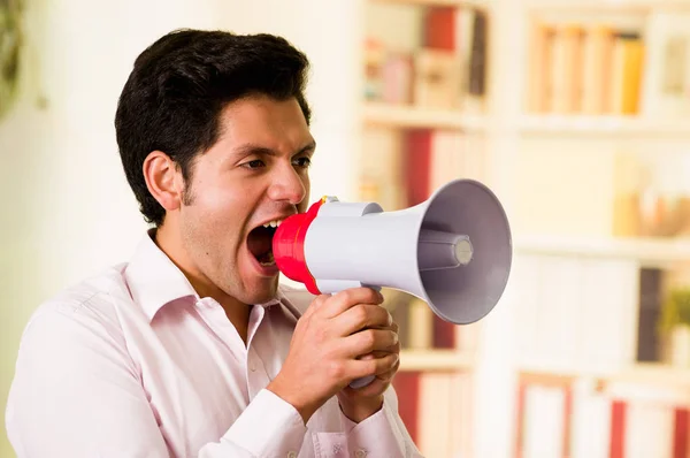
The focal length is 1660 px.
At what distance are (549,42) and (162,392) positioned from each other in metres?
3.60

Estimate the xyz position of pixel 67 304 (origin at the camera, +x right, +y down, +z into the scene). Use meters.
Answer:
(-0.40, 0.11, 2.39)

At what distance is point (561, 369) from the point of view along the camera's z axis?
18.6 ft

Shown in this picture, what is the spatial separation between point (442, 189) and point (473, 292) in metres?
0.24

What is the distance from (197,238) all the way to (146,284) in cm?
12

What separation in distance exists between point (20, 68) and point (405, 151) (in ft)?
4.51

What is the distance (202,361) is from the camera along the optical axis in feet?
8.30

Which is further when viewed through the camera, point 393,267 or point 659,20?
point 659,20

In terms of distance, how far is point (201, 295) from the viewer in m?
2.75

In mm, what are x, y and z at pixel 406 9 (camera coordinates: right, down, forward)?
(219, -780, 5910)

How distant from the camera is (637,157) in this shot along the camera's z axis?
593cm

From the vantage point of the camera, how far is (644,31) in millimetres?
5816

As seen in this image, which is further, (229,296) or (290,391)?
(229,296)

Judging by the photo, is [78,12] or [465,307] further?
[78,12]

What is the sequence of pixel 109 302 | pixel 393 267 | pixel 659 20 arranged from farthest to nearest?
pixel 659 20 > pixel 109 302 > pixel 393 267

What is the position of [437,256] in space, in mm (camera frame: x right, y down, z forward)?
(122, 36, 2187)

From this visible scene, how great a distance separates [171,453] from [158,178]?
0.57 m

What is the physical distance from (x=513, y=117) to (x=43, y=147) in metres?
1.65

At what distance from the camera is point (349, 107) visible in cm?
566

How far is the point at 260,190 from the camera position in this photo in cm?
259

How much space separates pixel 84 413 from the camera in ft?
7.16

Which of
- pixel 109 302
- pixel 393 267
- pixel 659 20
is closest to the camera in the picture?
pixel 393 267

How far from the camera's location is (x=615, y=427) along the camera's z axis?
568 cm
